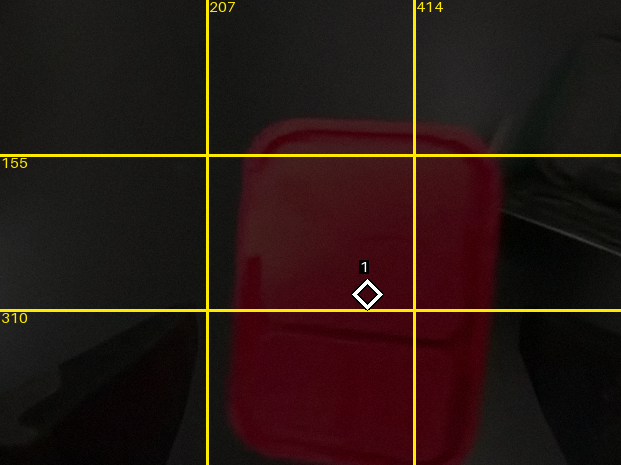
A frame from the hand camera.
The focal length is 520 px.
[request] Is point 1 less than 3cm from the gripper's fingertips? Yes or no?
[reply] Yes.
